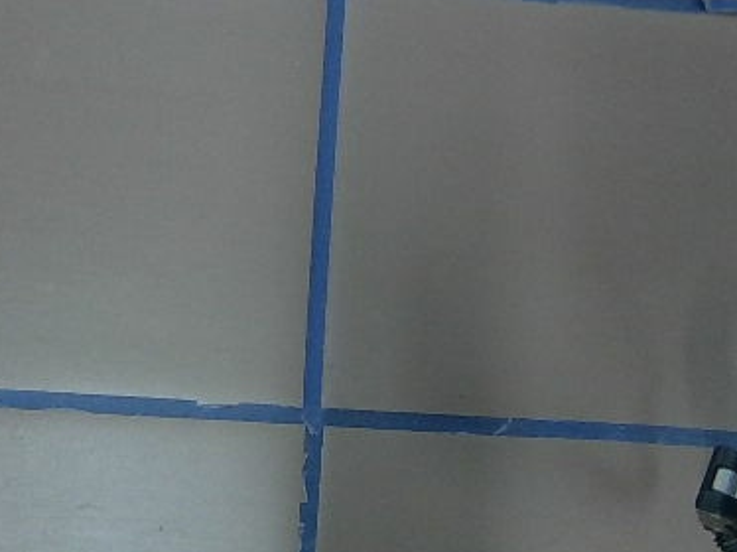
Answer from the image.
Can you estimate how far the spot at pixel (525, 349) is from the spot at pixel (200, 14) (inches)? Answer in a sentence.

The estimated distance from the spot at pixel (525, 349) to the spot at pixel (200, 14) is 10.0 inches.

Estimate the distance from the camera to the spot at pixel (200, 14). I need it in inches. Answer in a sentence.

The camera sees the spot at pixel (200, 14) at a depth of 19.9 inches.

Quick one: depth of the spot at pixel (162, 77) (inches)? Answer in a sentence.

The distance between the lens and the spot at pixel (162, 77) is 19.7 inches.

